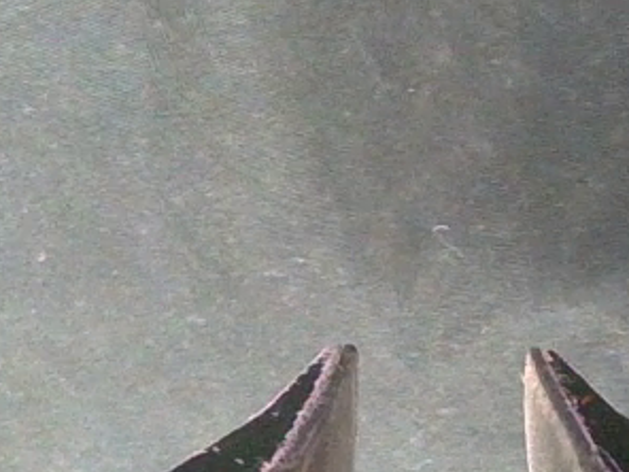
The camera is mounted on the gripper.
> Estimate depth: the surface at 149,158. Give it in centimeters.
17 cm
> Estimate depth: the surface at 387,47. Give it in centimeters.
14 cm
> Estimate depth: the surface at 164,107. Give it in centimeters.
17 cm
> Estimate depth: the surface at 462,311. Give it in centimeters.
17 cm
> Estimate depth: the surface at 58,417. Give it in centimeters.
25 cm
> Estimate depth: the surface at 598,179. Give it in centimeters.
14 cm
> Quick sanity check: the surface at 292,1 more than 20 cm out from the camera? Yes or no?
No
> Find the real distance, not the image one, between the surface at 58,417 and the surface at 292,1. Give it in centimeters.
15 cm
